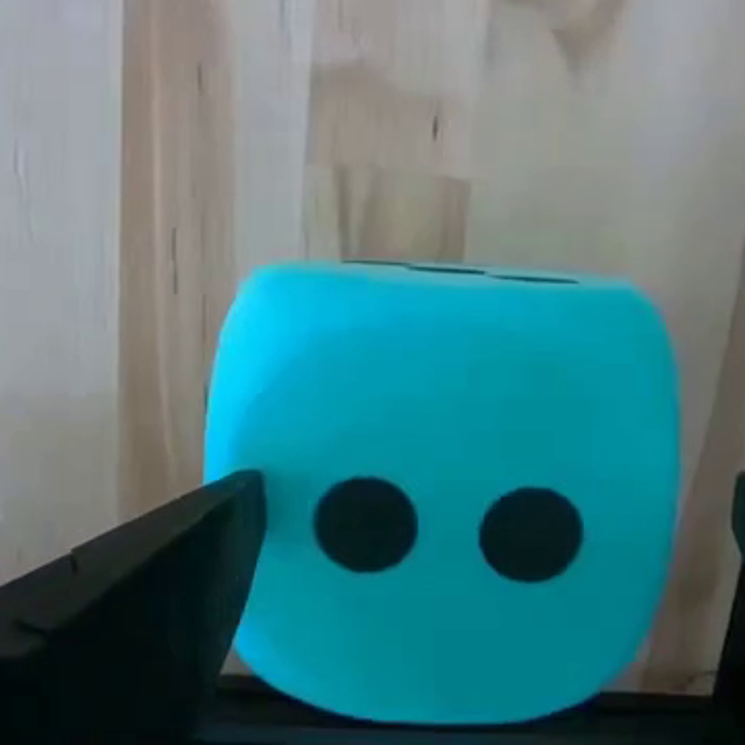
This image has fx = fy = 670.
Identify whether the end effector should move up or down in the wrist image to point at the teal die at (445, 394). Reply in plain English.
Up, in the camera frame.

Please report the distance between the lens and the teal die at (445, 394). Round it. Reply in plain English.
The camera is 4 inches from the teal die at (445, 394).

